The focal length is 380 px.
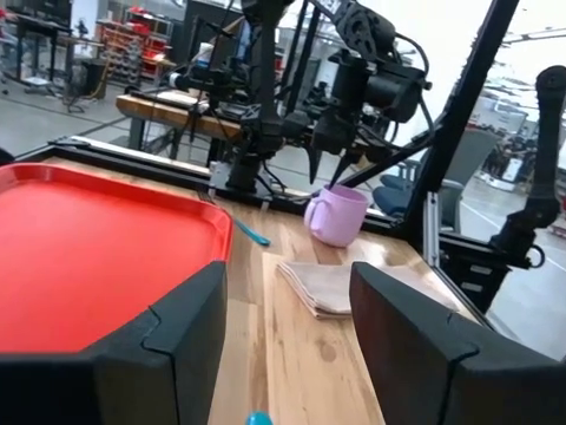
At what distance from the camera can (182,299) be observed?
7.9 cm

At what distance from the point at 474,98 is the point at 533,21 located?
4497mm

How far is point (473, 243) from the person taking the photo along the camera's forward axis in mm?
860

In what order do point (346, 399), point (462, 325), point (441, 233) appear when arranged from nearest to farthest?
point (462, 325)
point (346, 399)
point (441, 233)

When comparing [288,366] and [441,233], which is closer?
[288,366]

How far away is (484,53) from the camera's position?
2.156 feet

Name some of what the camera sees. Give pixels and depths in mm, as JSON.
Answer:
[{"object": "mug", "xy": [335, 213], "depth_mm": 652}, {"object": "tray", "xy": [20, 260], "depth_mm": 380}, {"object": "napkin", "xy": [322, 287], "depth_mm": 503}]

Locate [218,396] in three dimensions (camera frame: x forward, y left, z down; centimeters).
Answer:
(29.8, 5.1, 14.6)

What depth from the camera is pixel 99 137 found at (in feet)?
12.087

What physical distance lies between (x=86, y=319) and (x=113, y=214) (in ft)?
0.791

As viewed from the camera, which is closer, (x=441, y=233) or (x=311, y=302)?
(x=311, y=302)

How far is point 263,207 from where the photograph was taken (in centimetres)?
74.6

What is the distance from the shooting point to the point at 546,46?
4141 mm

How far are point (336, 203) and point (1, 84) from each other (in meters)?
5.454

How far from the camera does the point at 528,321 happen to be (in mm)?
2795

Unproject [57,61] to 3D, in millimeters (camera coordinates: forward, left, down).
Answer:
(4758, 2921, -1947)

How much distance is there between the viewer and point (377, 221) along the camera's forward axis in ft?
2.754

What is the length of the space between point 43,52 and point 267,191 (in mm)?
5360
